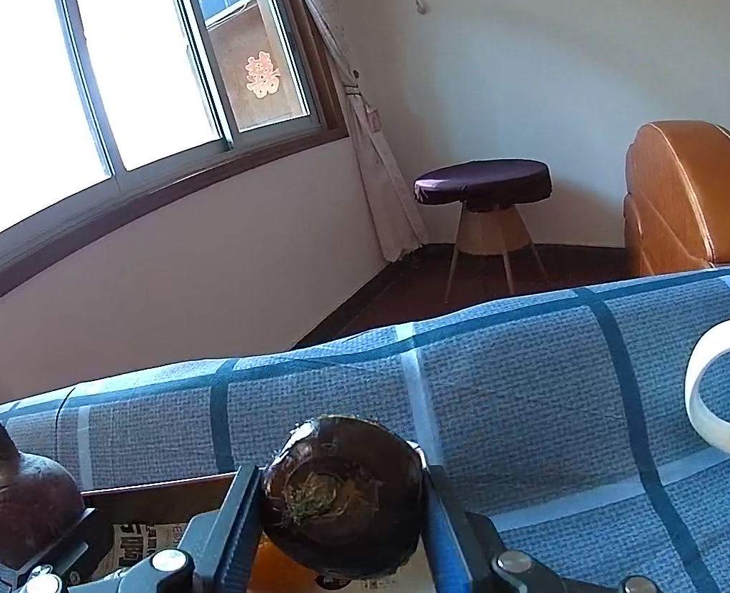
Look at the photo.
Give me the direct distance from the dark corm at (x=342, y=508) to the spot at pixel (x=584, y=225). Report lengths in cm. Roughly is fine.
approx 238 cm

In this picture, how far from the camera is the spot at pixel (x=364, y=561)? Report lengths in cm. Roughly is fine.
Depth: 9 cm.

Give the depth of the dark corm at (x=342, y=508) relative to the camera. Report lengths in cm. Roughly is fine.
Close to 9 cm.

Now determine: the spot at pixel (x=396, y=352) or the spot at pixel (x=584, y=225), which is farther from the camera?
The spot at pixel (x=584, y=225) is the farther one.

